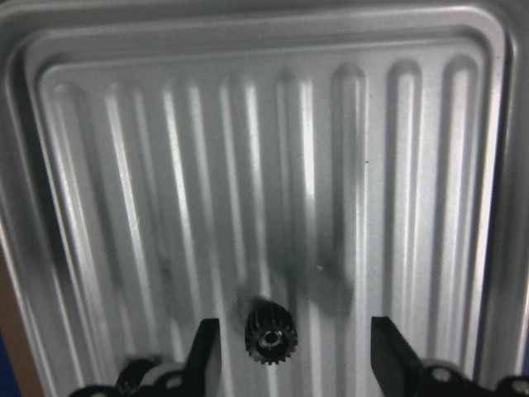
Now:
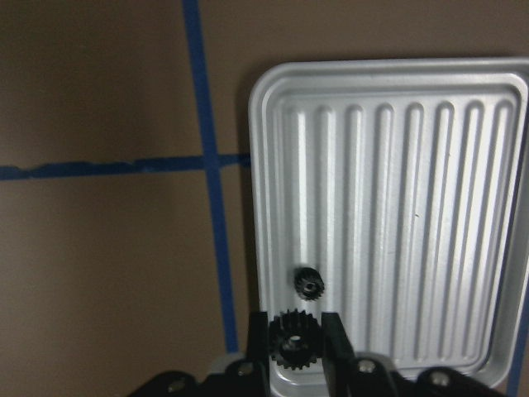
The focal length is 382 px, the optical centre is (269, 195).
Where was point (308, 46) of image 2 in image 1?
out of view
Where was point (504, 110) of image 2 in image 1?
[462, 75]
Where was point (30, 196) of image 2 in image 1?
out of view
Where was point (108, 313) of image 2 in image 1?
out of view
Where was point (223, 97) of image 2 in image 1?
out of view
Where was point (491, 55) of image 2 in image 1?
out of view
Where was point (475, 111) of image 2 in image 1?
[407, 79]
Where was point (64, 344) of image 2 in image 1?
out of view
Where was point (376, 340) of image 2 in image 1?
out of view
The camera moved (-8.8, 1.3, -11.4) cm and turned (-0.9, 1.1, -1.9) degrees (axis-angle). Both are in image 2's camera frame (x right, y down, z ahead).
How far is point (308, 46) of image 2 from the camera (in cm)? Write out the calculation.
Same point in image 1: out of view, so can't triangulate
Depth ≈ 23.9 cm
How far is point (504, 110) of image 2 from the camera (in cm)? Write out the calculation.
Same point in image 1: (462, 75)
Lens distortion: small
With the camera's turn undone = (462, 75) rotated by (0.9, -1.1, 1.9) degrees = (458, 76)
Disparity in x = 458 − 504 = -46 px
Pixels from centre = 458 − 269 = 189 px
Depth = (focal length × move right − pixels from centre × move ahead) / disparity = (382 × (-8.8) − 189 × (-11.4)) / (-46) = (-3361.6 − (-2154.6)) / (-46) = -1207 / (-46) = 26.2 cm
